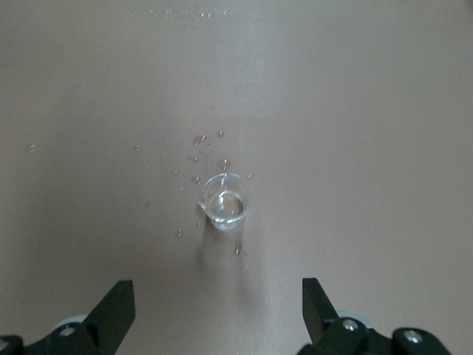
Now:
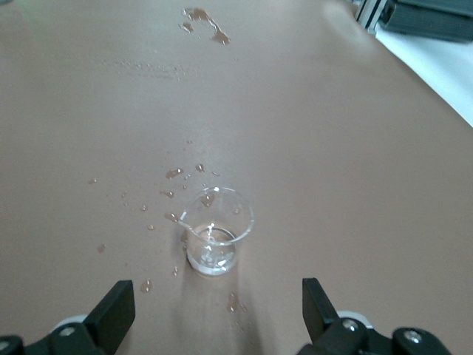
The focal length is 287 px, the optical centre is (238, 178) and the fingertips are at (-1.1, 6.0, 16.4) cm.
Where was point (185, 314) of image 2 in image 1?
[205, 255]
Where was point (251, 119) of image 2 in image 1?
[271, 79]
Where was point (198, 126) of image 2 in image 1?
[221, 89]
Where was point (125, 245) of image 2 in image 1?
[162, 203]
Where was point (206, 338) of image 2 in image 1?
[218, 271]
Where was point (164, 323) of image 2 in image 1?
[190, 260]
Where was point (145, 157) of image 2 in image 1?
[175, 123]
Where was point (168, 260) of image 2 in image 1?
[193, 216]
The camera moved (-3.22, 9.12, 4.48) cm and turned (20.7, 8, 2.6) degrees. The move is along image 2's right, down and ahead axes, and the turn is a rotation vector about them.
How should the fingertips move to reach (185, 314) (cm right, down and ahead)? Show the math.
Same point in image 1: (205, 255)
Lens distortion: small
With the camera's turn undone = (205, 255) rotated by (-20.7, -8, -2.6) degrees = (159, 392)
Shift in y = 392 - 314 = 78 px
Pixels from centre = 392 - 178 = 214 px
Depth = (focal length × move down - pixels from centre × move ahead) / shift = (287 × 9.12 - 214 × 4.48) / 78 = (2617.44 - 958.72) / 78 = 1658.72 / 78 = 21.3 cm
Right of the camera = (x - centre x) × depth / focal length = (185 - 238) × 21.3 / 287 = -3.9 cm
Down from the camera = (y - centre y) × depth / focal length = (314 - 178) × 21.3 / 287 = 10.1 cm
Offset = (right, down, depth) - fingertips = (-3.9, 10.1, 21.3) - (-1.1, 6.0, 16.4) = (-2.8, 4.1, 4.9) cm
Between the fingers? no
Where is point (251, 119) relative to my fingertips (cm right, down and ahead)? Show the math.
Same point in image 1: (271, 79)
Lens distortion: small
With the camera's turn undone = (271, 79) rotated by (-20.7, -8, -2.6) degrees = (228, 186)
Shift in y = 186 - 119 = 67 px
Pixels from centre = 186 - 178 = 8 px
Depth = (focal length × move down - pixels from centre × move ahead) / shift = (287 × 9.12 - 8 × 4.48) / 67 = (2617.44 - 35.84) / 67 = 2581.6 / 67 = 38.5 cm
Right of the camera = (x - centre x) × depth / focal length = (251 - 238) × 38.5 / 287 = 1.7 cm
Down from the camera = (y - centre y) × depth / focal length = (119 - 178) × 38.5 / 287 = -7.9 cm
Offset = (right, down, depth) - fingertips = (1.7, -7.9, 38.5) - (-1.1, 6.0, 16.4) = (2.8, -13.9, 22.1) cm
Between the fingers? no
